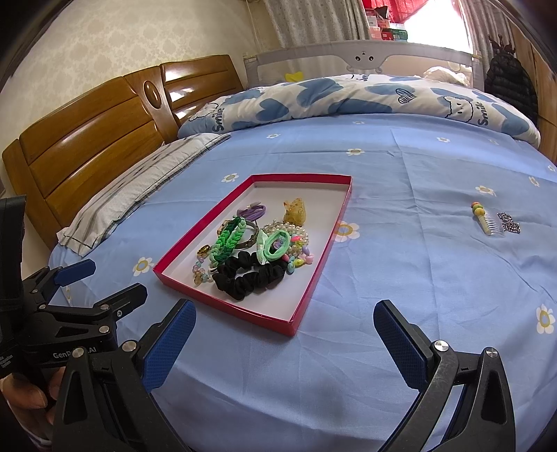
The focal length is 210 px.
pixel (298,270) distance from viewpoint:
0.250 m.
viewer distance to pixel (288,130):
0.740 m.
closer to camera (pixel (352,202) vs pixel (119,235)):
Pixel (352,202).
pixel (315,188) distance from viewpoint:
0.392 m.
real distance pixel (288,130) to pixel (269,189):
0.448 m.
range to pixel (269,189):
0.422 m.
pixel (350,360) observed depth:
0.157 m.
